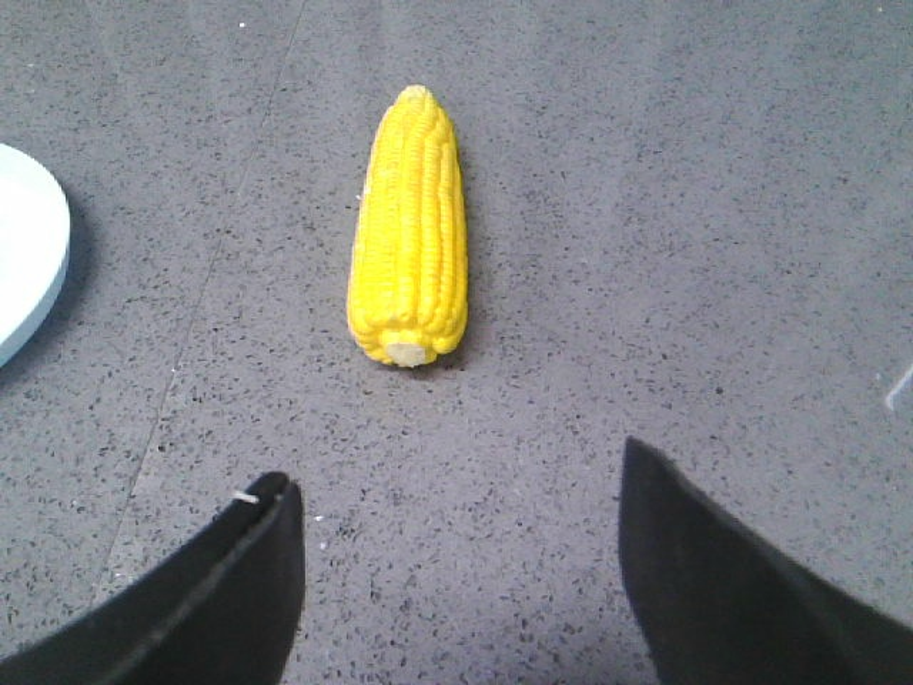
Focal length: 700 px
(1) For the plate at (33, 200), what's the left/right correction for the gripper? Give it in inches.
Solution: 8 left
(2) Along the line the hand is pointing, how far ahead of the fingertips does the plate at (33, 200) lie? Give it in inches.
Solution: 10
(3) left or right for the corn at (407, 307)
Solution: left
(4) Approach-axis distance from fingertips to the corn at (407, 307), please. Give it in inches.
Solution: 6
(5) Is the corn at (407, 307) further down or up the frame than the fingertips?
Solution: up
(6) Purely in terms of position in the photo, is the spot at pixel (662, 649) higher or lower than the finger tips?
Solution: lower
